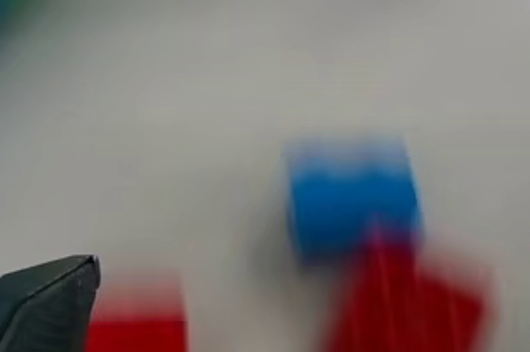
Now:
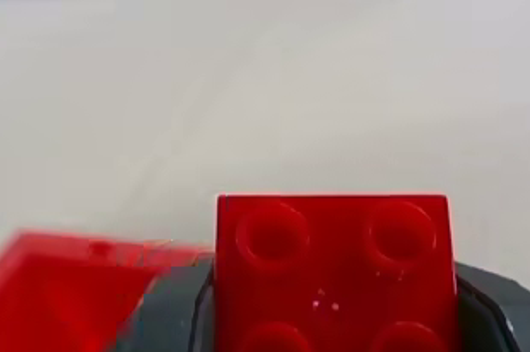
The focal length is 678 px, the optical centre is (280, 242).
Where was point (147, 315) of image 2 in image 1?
on the gripper
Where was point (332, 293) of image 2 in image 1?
moved
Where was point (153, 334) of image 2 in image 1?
on the gripper
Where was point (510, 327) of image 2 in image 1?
on the gripper
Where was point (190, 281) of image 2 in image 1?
on the gripper
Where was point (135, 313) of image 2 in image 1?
on the gripper
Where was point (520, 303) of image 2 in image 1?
on the gripper
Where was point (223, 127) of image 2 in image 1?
out of view
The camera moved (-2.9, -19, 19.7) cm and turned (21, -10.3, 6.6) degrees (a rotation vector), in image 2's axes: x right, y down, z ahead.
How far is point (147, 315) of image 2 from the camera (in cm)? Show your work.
Match in image 1: it moves with the camera, so can't triangulate
Depth ≈ 7.7 cm
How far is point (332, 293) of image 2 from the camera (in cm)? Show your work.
Match in image 1: it moved, so can't triangulate
Depth ≈ 8.9 cm
